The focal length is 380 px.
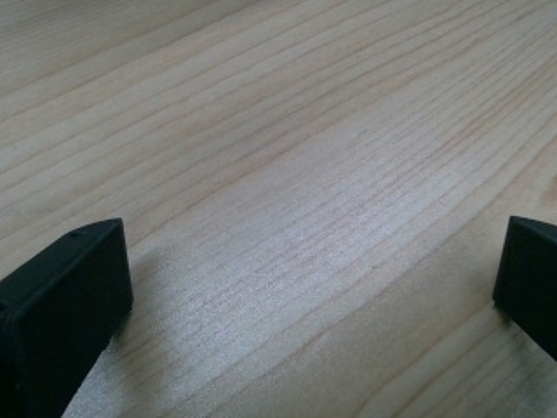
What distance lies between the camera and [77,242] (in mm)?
76

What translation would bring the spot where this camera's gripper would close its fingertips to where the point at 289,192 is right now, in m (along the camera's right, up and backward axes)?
(-0.004, 0.013, -0.020)

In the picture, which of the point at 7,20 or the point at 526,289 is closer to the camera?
the point at 526,289

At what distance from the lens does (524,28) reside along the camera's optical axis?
0.170 m

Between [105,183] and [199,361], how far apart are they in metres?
0.072

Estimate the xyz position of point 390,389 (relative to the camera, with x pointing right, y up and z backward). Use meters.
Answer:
(0.032, -0.051, -0.106)

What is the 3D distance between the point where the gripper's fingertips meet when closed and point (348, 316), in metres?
0.029

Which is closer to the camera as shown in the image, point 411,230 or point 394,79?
point 411,230

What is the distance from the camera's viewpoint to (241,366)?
10.9 cm

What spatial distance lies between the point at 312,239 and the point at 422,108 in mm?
72

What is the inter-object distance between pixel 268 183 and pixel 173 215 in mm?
35

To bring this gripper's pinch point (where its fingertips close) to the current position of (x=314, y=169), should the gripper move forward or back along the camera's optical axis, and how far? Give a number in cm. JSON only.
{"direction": "forward", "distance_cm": 2.5}

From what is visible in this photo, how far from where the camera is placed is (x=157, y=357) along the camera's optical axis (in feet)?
0.360

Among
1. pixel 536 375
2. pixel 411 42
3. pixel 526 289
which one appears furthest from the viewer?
pixel 411 42

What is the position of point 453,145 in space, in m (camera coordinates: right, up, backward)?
(0.066, 0.024, -0.143)

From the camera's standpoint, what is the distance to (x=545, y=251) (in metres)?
0.080

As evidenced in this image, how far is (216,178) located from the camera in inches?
5.38

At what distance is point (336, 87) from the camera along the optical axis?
155 millimetres

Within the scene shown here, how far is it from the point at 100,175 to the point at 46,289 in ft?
0.277

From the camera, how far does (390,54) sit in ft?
0.536

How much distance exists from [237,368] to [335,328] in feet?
0.102

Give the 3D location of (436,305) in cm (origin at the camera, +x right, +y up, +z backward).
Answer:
(4.8, -3.0, -11.7)

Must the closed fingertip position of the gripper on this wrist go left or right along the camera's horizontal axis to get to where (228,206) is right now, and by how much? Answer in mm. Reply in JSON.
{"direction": "left", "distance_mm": 25}

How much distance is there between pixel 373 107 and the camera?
15.1cm

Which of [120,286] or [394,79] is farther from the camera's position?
[394,79]

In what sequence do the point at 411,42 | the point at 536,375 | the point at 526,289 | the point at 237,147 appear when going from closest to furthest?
the point at 526,289, the point at 536,375, the point at 237,147, the point at 411,42

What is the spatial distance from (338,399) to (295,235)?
0.050m
